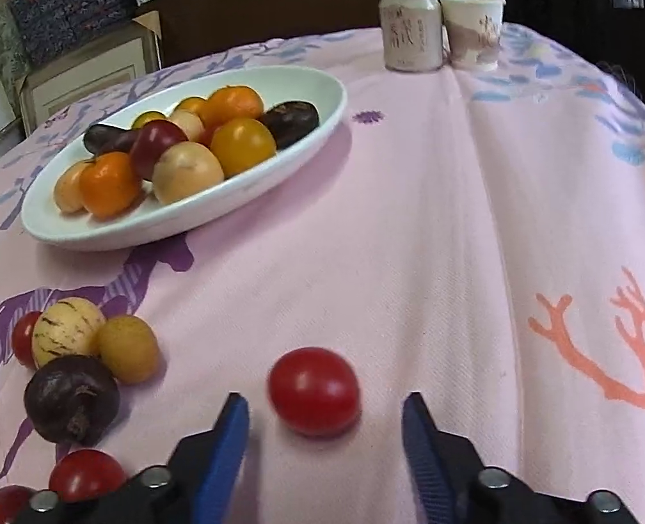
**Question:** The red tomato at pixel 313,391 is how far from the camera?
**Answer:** Somewhere near 11.3 cm.

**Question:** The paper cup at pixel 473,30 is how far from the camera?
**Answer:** Somewhere near 33.7 cm.

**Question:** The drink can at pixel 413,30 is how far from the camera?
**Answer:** Somewhere near 34.4 cm.

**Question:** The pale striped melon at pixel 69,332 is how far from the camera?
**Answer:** Somewhere near 13.8 cm.

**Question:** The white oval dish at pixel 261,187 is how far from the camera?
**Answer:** Somewhere near 20.1 cm.

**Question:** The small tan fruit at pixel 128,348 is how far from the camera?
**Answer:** Somewhere near 13.9 cm.

